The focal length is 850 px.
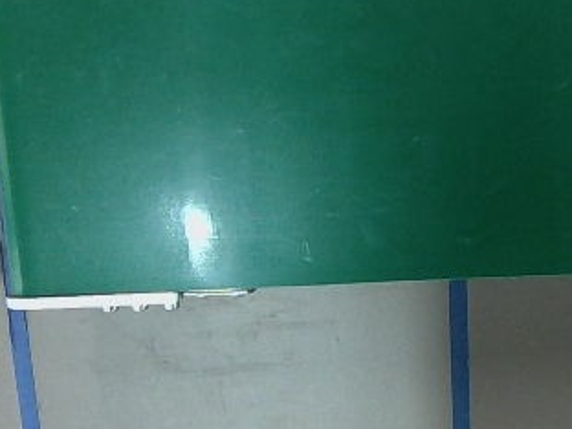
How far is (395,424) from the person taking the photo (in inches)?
18.17

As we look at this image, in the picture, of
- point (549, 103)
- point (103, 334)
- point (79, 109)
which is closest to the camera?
point (549, 103)

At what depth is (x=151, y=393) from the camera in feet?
1.567

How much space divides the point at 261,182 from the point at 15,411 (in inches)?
8.42

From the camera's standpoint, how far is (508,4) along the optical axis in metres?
0.367

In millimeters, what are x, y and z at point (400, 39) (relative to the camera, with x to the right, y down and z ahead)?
(50, -76, 374)

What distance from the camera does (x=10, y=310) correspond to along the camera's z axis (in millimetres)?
483

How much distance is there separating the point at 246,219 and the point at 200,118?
0.049 meters

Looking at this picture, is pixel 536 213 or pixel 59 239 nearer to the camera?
pixel 536 213

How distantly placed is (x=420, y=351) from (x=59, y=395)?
0.203 meters

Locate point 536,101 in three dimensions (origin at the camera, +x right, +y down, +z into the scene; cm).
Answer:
(11.0, -5.0, 36.9)

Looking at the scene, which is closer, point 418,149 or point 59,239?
point 418,149

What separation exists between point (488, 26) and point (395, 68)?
0.145ft

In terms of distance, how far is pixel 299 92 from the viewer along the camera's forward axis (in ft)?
1.255

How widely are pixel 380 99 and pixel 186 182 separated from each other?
0.312 feet

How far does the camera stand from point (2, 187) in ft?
1.329

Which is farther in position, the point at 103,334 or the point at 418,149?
the point at 103,334

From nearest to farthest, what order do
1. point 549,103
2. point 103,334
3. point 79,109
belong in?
point 549,103 < point 79,109 < point 103,334

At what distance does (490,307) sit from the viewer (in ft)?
1.469

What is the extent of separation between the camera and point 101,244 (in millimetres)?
400

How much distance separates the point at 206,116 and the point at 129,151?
39mm

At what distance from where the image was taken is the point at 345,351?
1.512 feet

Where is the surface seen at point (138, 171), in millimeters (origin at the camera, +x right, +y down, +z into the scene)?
(-66, -19, 395)
